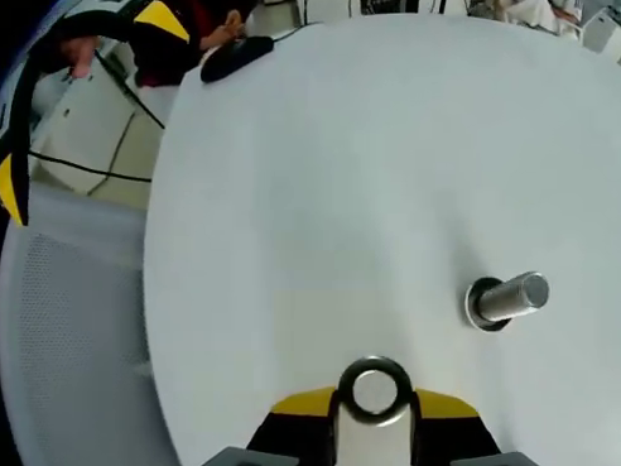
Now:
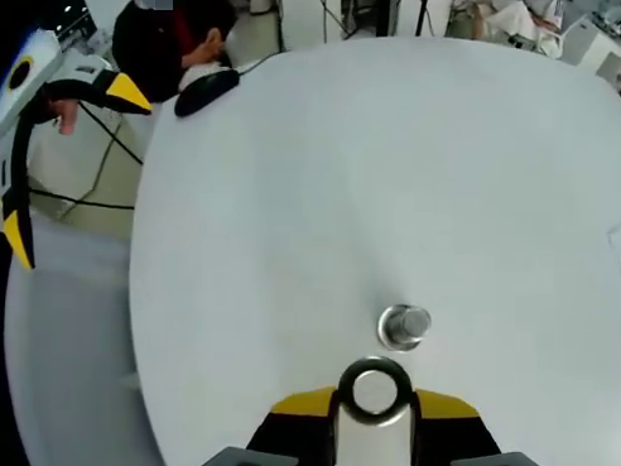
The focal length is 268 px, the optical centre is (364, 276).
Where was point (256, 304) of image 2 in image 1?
[309, 278]
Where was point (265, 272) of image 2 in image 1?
[320, 238]
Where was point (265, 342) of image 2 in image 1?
[321, 325]
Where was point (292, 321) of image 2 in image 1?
[356, 297]
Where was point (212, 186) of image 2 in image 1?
[249, 144]
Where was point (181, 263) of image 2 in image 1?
[209, 230]
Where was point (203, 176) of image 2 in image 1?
[238, 135]
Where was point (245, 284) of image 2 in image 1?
[294, 253]
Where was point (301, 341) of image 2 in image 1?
[368, 322]
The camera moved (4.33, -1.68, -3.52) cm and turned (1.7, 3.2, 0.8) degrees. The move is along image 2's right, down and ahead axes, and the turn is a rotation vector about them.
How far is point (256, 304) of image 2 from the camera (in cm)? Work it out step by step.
In image 1: (309, 278)
Lens distortion: too large to triangulate
Estimated depth ~ 21.0 cm
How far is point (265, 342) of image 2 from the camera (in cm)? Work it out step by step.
In image 1: (321, 325)
Lens distortion: too large to triangulate
Estimated depth ~ 20.2 cm
